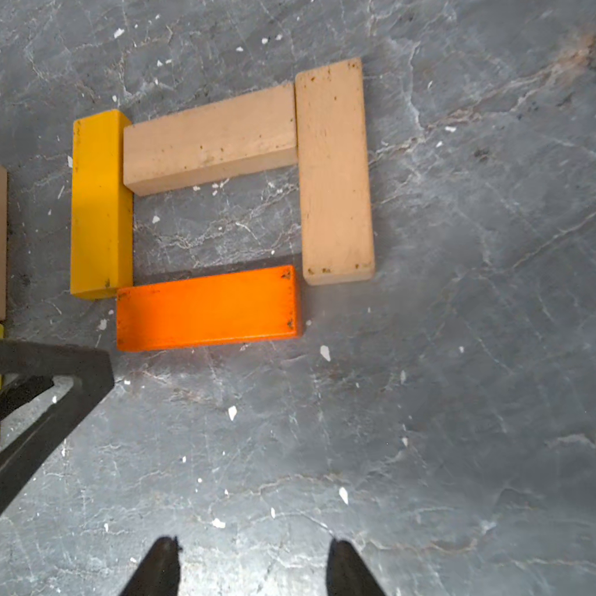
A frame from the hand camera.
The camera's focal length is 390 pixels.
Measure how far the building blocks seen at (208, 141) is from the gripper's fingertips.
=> 0.168 m
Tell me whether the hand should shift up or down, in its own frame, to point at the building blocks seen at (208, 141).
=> up
